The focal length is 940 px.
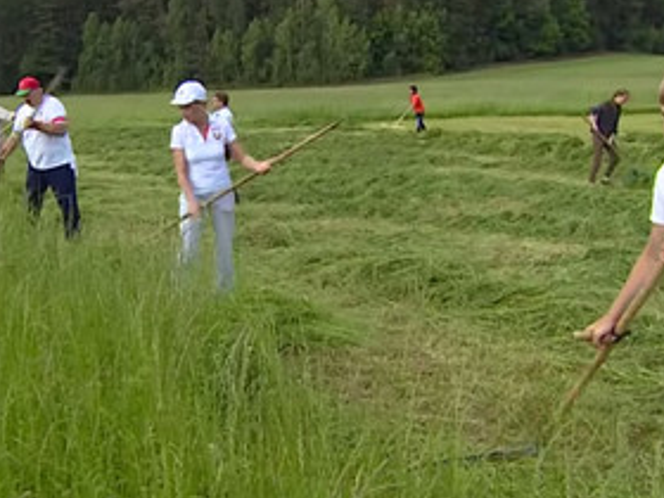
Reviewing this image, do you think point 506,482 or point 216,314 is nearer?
point 506,482

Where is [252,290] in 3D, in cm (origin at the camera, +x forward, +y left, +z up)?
(563, 47, -25)

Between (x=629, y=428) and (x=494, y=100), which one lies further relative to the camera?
(x=494, y=100)

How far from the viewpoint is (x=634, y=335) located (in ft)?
18.3

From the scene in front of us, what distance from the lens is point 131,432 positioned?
2.67 meters

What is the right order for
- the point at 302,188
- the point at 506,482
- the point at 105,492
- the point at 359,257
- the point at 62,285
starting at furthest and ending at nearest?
1. the point at 302,188
2. the point at 359,257
3. the point at 62,285
4. the point at 506,482
5. the point at 105,492

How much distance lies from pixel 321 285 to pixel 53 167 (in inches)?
103

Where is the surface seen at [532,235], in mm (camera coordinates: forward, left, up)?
(9480, -2036, 134)

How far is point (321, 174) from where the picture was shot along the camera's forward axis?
14.7 m

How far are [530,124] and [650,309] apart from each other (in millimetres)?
20068

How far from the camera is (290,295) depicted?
19.9ft

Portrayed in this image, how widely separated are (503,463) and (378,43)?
68.6 meters

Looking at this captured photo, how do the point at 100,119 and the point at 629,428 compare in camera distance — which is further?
the point at 100,119

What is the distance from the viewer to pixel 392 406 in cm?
423

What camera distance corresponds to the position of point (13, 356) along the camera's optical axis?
320 cm

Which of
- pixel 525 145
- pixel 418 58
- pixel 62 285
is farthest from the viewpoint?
pixel 418 58

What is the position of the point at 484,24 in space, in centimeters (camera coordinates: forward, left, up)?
(7362, -1215, 1780)

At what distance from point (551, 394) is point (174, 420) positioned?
2.37 metres

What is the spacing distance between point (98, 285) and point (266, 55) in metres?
69.2

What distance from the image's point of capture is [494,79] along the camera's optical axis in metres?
60.5

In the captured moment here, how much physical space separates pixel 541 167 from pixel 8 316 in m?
12.7

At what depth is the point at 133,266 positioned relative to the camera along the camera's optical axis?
4704mm

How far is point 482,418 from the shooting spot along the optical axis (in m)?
4.36
